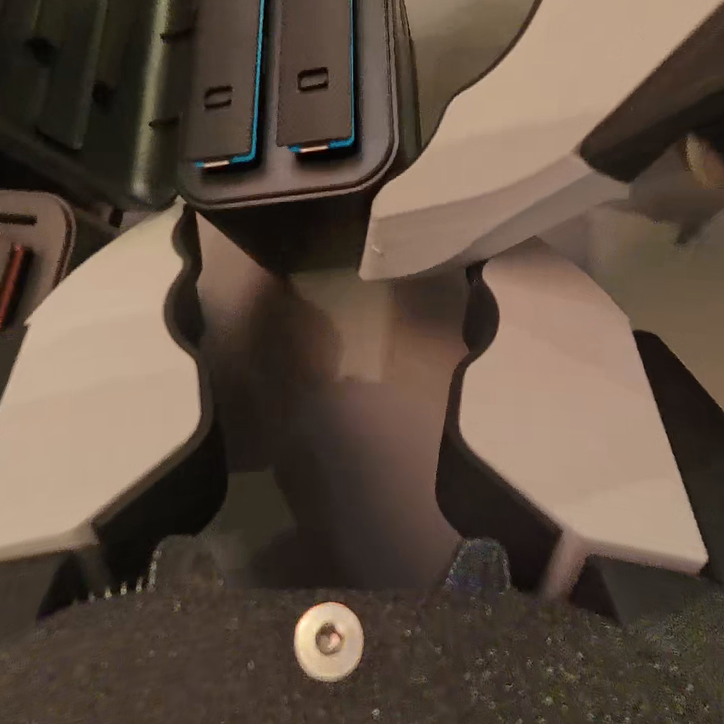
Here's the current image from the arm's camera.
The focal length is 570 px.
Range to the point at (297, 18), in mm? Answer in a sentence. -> From the viewpoint of this photo, the point at (297, 18) is 104 mm away.
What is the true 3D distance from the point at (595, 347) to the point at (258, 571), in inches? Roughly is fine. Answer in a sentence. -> The actual distance between the point at (595, 347) and the point at (258, 571) is close to 4 in.
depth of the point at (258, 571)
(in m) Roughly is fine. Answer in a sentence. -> The point at (258, 571) appears at a camera distance of 0.15 m.
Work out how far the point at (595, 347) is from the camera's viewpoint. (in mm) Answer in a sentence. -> The camera is separated from the point at (595, 347) by 89 mm.
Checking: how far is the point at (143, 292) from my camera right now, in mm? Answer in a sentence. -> The camera sees the point at (143, 292) at a depth of 94 mm.
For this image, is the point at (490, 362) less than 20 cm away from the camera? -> Yes.
